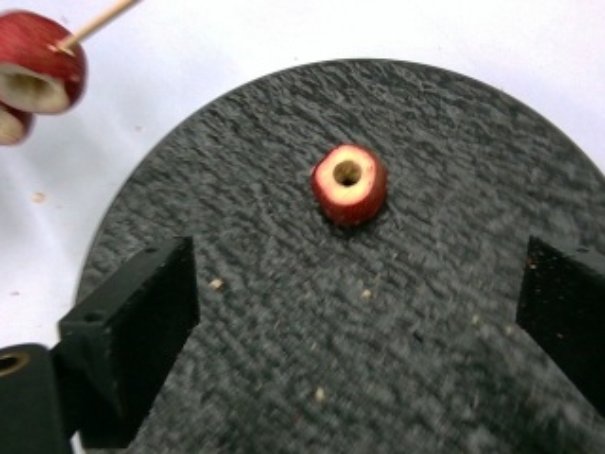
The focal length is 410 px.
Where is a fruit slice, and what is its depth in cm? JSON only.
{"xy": [350, 174], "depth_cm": 16.2}
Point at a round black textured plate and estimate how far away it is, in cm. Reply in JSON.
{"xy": [358, 352], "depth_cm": 15.1}
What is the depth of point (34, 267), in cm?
19.6
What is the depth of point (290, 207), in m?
0.178
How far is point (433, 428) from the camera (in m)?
0.136
